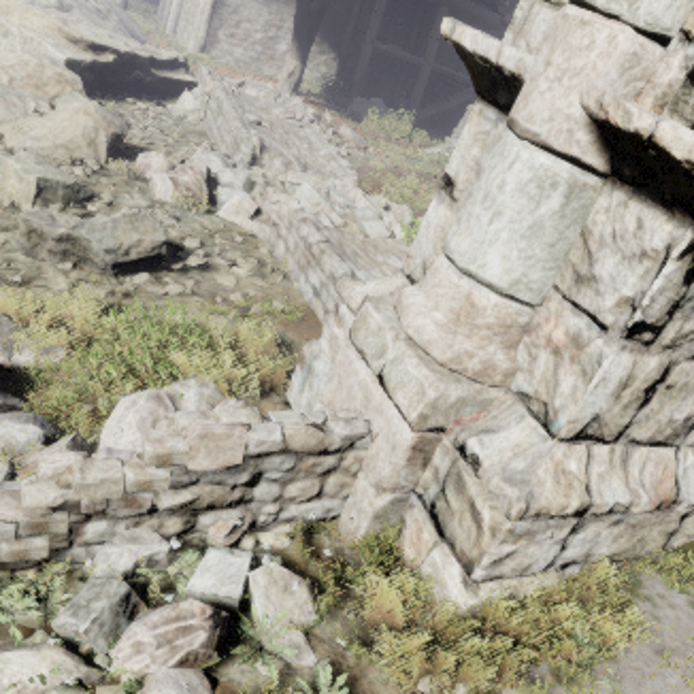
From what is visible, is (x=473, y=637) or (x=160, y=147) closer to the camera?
(x=473, y=637)

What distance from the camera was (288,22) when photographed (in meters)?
25.6

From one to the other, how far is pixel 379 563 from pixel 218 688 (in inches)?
41.4

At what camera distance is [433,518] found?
12.4 ft

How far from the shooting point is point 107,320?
5.60 meters

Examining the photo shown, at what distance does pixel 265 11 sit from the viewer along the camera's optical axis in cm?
2526

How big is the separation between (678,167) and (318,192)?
6.64m

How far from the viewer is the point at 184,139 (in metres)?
12.0

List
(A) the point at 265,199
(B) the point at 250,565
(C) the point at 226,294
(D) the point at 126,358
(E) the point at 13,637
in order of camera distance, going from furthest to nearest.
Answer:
(A) the point at 265,199, (C) the point at 226,294, (D) the point at 126,358, (B) the point at 250,565, (E) the point at 13,637

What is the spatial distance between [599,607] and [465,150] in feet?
9.42

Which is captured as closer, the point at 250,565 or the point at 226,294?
the point at 250,565

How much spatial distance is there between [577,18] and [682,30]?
1.55 feet

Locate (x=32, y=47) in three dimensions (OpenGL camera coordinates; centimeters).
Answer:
(-527, 505, -1263)

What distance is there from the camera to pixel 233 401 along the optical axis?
194 inches

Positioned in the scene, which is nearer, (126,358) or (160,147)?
(126,358)

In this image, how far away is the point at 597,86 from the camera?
310cm

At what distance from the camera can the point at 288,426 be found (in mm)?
3701

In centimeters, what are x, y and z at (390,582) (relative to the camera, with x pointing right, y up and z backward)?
(25, -129, -362)

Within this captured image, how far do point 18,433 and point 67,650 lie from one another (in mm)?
1728

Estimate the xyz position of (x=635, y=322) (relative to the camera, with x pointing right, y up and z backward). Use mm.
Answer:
(1372, 110, -3111)

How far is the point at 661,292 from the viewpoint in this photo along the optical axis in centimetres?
306

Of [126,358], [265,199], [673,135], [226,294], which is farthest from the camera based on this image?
[265,199]

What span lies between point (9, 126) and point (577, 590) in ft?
29.6
